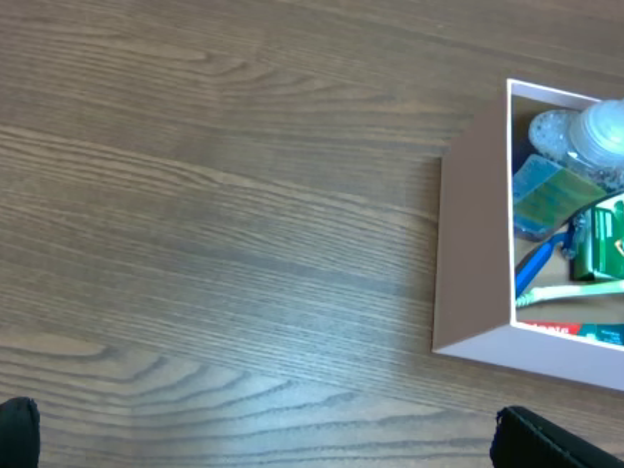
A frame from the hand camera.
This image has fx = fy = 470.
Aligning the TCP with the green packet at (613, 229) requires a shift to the right.
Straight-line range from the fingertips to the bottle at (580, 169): 318 mm.
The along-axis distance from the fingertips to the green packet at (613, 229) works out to 286 mm.
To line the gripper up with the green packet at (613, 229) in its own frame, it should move 287 mm to the right and 75 mm down.
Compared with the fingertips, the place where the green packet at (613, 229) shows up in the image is higher.
